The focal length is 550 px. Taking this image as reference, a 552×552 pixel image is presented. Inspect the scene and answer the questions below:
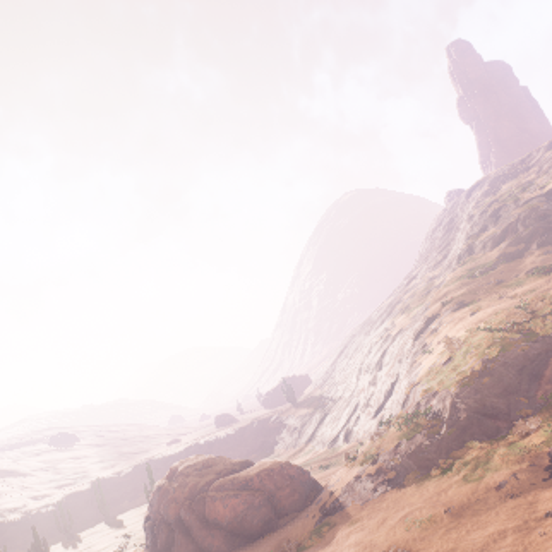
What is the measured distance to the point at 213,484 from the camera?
31.0 metres

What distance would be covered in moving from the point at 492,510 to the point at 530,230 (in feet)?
127

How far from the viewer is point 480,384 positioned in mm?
28551

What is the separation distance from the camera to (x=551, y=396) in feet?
85.7

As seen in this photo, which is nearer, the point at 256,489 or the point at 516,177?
the point at 256,489

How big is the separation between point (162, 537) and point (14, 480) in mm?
58115

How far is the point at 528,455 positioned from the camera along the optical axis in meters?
23.0

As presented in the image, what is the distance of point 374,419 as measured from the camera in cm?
4846

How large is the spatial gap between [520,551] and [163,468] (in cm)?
6323

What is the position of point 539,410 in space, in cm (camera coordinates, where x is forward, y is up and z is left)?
(2566, -627, -1217)

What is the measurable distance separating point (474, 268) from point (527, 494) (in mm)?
34251

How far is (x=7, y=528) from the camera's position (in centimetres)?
6171

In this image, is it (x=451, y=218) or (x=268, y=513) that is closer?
(x=268, y=513)

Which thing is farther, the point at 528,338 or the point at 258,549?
the point at 528,338

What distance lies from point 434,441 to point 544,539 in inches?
393

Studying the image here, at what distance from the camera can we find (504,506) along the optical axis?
2031cm

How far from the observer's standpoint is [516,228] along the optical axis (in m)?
55.1

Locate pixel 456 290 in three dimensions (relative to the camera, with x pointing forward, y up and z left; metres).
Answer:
(48.12, -1.33, -15.73)

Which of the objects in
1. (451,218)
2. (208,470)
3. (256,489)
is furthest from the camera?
(451,218)

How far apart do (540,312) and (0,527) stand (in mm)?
61178

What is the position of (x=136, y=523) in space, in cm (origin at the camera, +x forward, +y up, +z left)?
(5191, -2355, 1329)

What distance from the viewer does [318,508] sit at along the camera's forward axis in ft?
91.1

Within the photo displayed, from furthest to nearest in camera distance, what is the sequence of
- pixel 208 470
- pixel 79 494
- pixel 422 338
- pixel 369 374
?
pixel 79 494
pixel 369 374
pixel 422 338
pixel 208 470
